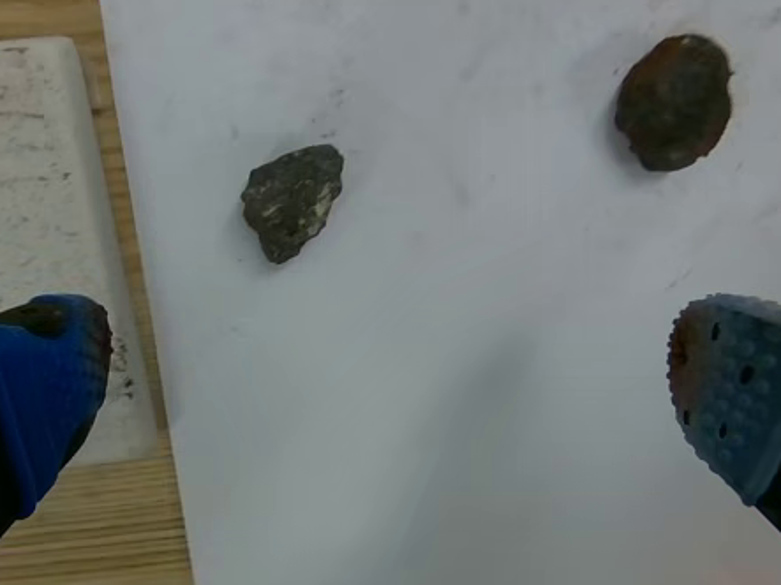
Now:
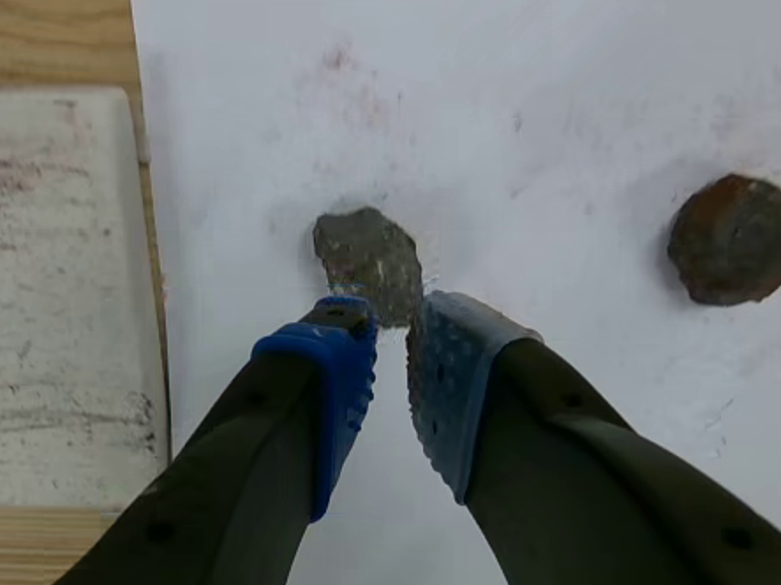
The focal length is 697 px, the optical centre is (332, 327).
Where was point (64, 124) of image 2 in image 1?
[16, 69]
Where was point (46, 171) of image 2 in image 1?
[3, 119]
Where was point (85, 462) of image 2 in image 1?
hidden
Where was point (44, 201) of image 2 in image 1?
[4, 150]
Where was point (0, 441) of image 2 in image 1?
out of view
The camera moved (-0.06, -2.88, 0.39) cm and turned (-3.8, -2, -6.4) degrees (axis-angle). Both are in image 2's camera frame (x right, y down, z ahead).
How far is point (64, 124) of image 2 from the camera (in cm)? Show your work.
Match in image 1: (16, 69)
Lens distortion: small
Without the rotation = (16, 69) rotated by (3.8, 2, 6.4) degrees = (70, -14)
Parallax in y = -14 - 124 = -138 px
Pixels from centre = -14 - 327 = -341 px
Depth = (focal length * move down - pixels from centre * move ahead) / parallax = (697 * (-2.88) - (-341) * 0.39) / (-138) = (-2007.36 - (-132.99)) / (-138) = -1874.37 / (-138) = 13.6 cm
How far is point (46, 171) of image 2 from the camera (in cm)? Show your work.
Match in image 1: (3, 119)
Lens distortion: small
Without the rotation = (3, 119) rotated by (3.8, 2, 6.4) degrees = (53, 37)
Parallax in y = 37 - 171 = -134 px
Pixels from centre = 37 - 327 = -290 px
Depth = (focal length * move down - pixels from centre * move ahead) / parallax = (697 * (-2.88) - (-290) * 0.39) / (-134) = (-2007.36 - (-113.1)) / (-134) = -1894.26 / (-134) = 14.1 cm
